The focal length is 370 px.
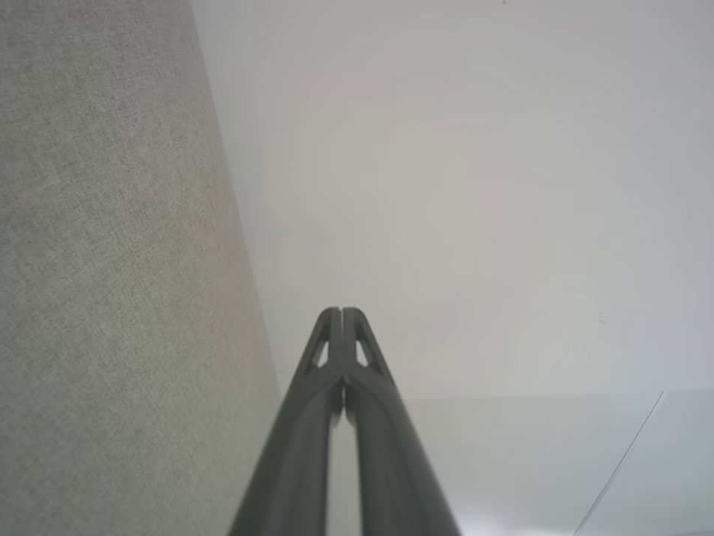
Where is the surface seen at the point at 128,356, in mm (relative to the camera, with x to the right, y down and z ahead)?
(-127, 49, 196)

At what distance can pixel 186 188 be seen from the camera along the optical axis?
26.6 cm

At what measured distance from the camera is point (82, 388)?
16.4 centimetres

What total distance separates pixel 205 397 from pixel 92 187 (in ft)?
0.602

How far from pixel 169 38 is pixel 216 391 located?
11.10 inches

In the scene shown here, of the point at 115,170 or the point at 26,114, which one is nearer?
the point at 26,114

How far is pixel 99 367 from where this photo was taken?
6.87 inches

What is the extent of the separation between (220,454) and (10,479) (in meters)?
0.198

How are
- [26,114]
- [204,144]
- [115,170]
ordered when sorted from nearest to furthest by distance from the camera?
[26,114] < [115,170] < [204,144]

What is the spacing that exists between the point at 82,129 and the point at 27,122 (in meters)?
0.030

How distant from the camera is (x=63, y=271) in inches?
6.07

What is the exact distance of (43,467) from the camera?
0.144 m

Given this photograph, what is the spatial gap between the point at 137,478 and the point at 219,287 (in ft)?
0.516

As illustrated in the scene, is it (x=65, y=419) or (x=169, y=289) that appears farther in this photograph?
(x=169, y=289)

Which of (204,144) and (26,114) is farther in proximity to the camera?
(204,144)

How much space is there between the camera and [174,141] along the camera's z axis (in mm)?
253

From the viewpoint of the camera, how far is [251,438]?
1.288 feet

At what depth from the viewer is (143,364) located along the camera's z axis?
20.8cm

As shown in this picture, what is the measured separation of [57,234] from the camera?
0.151m

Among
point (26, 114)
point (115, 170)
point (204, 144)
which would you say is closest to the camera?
point (26, 114)

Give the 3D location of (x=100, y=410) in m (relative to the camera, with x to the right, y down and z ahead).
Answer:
(-0.128, 0.071, 0.175)

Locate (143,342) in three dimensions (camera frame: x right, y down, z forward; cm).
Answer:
(-12.6, 4.4, 20.8)
